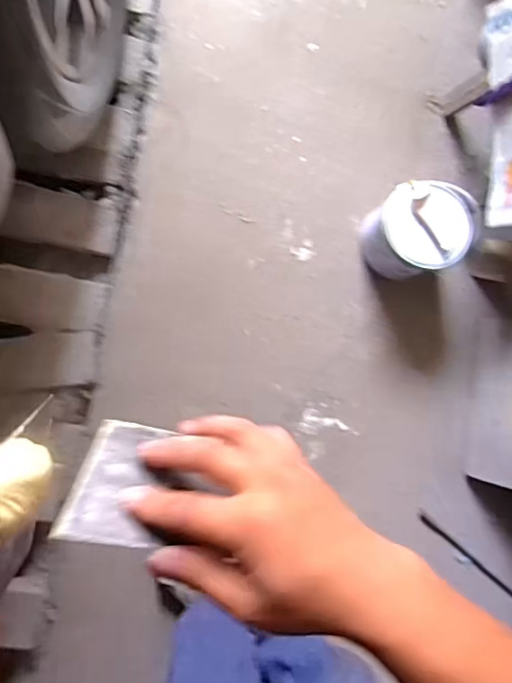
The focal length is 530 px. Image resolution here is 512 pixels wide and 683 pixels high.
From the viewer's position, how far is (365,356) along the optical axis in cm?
104.1

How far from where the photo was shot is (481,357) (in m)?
1.048

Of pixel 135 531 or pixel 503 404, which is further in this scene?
pixel 503 404

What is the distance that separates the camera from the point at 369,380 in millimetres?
1042

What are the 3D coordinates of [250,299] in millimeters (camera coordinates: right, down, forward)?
(-11, -85, 1041)

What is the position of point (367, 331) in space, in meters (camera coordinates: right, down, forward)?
(0.220, -0.021, 1.042)

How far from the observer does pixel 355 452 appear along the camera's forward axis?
1.042 metres

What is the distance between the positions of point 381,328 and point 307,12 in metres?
0.677

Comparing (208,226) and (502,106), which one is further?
(208,226)

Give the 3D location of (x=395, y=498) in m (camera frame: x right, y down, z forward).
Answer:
(0.268, 0.300, 1.041)

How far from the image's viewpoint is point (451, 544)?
1.053 meters

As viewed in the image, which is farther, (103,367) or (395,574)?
(103,367)

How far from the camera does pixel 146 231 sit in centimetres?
103.0

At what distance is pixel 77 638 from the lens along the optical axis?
1.055 m

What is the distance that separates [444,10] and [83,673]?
4.976 ft

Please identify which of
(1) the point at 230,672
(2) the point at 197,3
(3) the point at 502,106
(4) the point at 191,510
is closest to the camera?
(4) the point at 191,510

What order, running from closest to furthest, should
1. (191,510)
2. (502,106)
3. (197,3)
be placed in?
(191,510) < (502,106) < (197,3)

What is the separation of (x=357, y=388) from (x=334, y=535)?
770 millimetres

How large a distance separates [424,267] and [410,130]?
0.362 metres

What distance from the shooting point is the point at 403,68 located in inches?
42.43

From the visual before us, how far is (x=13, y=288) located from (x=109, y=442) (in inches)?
32.05

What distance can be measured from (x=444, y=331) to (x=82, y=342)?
727mm

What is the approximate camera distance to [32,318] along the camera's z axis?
1.048 meters
